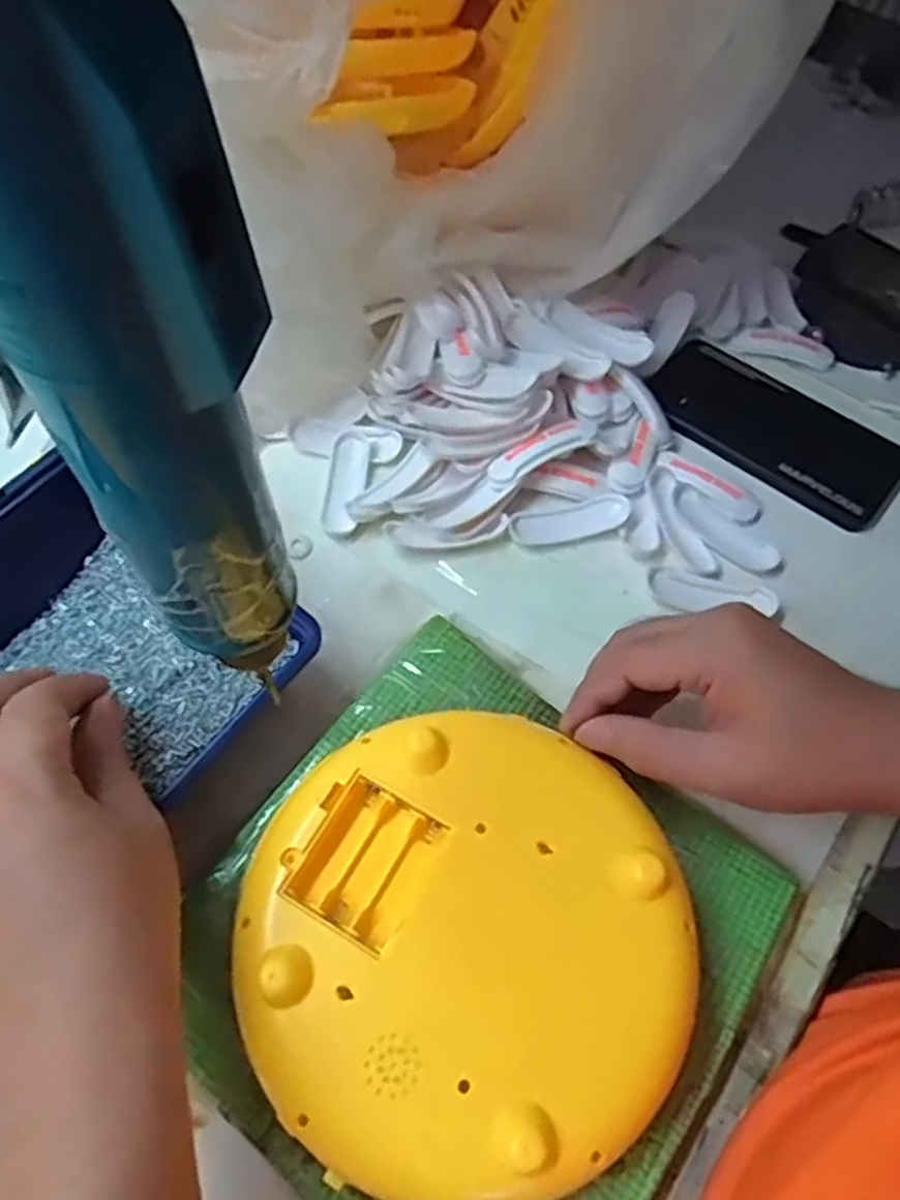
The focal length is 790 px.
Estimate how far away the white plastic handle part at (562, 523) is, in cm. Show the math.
Opposite edges: (510, 536), (630, 507)
Physical span ≈ 7.2 cm
Apparent span = sqrt((630 - 510)^2 + (536 - 507)^2) = 123 px
Distance = focal length * physical span / apparent span = 790 * 7.2 / 123 = 46.2 cm
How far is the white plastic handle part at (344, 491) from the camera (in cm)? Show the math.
Opposite edges: (356, 433), (338, 538)
Physical span ≈ 6.3 cm
Apparent span = sqrt((356 - 338)^2 + (538 - 433)^2) = 107 px
Distance = focal length * physical span / apparent span = 790 * 6.3 / 107 = 46.5 cm
